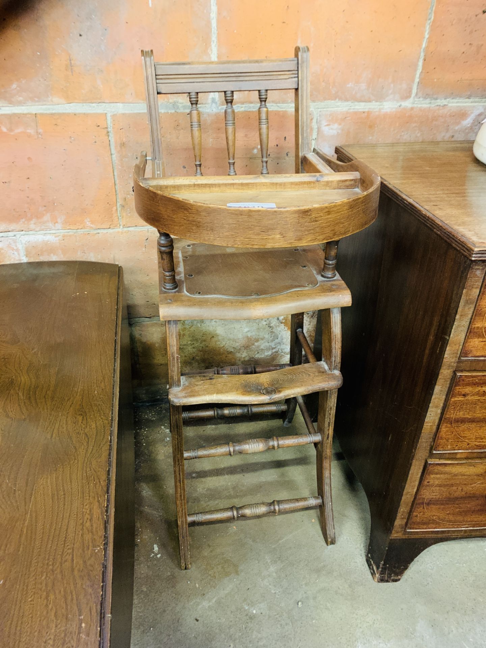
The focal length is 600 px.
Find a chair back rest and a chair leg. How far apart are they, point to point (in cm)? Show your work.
Chair back rest: at (228, 85), depth ≈ 127.9 cm
Chair leg: at (178, 444), depth ≈ 128.9 cm
Offset in the image plane ≈ 78.0 cm
Depth offset = 128.9 − 127.9 = 1.0 cm
Distance = √(offset in the image plane² + depth offset²) = √(78.0² + 1.0²) = 78.0 cm
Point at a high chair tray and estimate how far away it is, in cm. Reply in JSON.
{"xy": [266, 210], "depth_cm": 92.2}
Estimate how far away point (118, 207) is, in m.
1.556
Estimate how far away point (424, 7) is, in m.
1.416
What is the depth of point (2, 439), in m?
1.024
